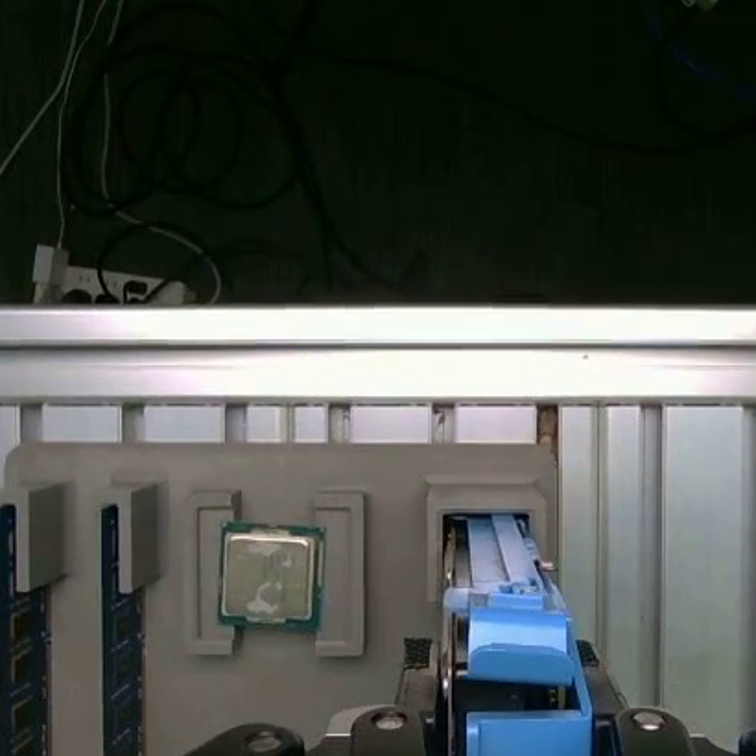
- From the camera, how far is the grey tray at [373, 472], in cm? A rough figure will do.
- about 27 centimetres
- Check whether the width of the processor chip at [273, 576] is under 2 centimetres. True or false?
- false
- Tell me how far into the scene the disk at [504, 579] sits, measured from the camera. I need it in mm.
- about 172 millimetres
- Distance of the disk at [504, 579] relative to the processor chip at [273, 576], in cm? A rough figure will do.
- about 12 centimetres
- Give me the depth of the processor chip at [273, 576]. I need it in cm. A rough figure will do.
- about 26 centimetres
